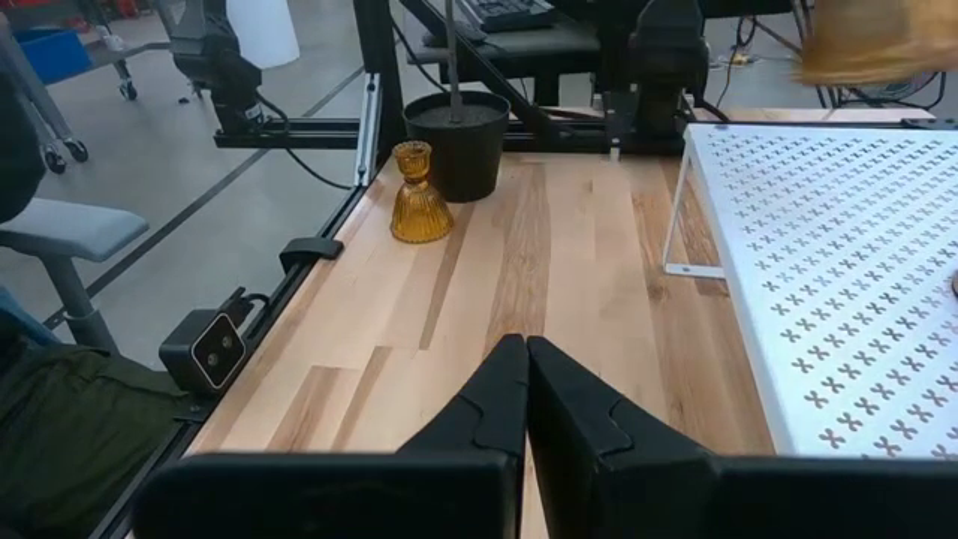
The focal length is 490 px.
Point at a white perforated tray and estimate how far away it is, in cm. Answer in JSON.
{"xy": [830, 202], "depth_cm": 26.6}
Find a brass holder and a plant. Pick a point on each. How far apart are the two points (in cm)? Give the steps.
Brass holder: at (421, 225), depth ≈ 50.4 cm
Plant: at (451, 42), depth ≈ 49.5 cm
Offset in the image plane ≈ 19.0 cm
Depth offset = 50.4 − 49.5 = 0.9 cm
Straight-line distance = √(offset in the image plane² + depth offset²) = √(19.0² + 0.9²) = 19.0 cm
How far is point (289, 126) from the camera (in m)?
0.746
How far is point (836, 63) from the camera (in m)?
0.225
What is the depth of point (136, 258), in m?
2.082
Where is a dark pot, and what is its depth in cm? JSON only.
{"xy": [467, 141], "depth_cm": 51.2}
